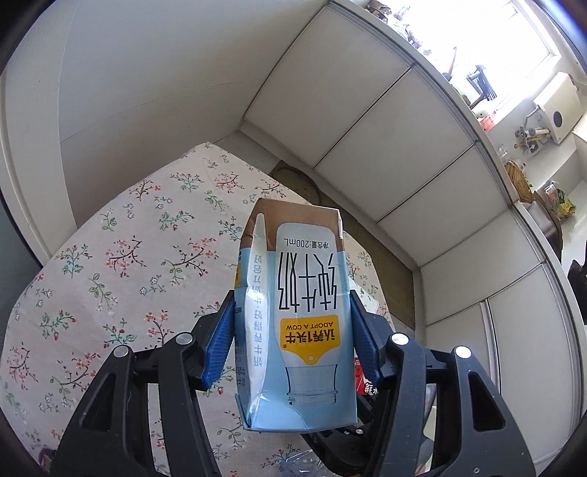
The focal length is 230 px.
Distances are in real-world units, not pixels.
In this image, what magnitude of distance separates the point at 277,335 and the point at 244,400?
34 millimetres

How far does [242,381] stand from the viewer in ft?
0.277

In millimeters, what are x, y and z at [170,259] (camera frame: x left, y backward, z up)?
(154, -253, -24)

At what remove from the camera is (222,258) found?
0.970 feet

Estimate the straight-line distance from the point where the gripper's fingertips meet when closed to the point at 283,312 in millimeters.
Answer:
32

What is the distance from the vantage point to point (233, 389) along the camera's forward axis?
0.213 m

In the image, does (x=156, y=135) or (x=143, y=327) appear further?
(x=156, y=135)

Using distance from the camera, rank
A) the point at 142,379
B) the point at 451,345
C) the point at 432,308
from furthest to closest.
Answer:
the point at 432,308
the point at 451,345
the point at 142,379

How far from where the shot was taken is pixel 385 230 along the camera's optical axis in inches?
41.47

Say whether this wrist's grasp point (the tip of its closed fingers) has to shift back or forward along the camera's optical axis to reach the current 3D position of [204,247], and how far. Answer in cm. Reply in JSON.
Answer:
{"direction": "forward", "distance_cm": 15.8}

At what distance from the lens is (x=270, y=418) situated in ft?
0.244

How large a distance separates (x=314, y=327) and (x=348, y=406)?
44 mm

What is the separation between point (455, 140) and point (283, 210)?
0.925 metres

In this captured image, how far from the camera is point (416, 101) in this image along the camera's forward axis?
63.0cm

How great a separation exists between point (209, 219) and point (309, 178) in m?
0.777

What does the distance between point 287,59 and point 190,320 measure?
89.9 cm

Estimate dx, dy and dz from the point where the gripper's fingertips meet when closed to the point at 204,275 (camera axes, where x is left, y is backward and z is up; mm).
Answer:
(113, -140, -11)

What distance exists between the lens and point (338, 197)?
103.2 cm

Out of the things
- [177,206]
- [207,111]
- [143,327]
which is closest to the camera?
[143,327]

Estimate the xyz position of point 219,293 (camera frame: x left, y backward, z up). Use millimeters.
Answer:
(93, -270, -67)

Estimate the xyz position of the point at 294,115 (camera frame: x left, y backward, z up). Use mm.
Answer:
(-7, -820, 506)

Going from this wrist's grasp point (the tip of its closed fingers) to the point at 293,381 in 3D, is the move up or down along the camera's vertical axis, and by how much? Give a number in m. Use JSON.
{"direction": "down", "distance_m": 0.027}

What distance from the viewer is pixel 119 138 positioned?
1.025 feet

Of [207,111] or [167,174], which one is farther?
[207,111]

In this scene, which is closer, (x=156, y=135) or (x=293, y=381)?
(x=293, y=381)

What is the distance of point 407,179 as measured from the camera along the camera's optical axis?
0.847 m

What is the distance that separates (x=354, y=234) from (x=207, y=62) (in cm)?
89.1
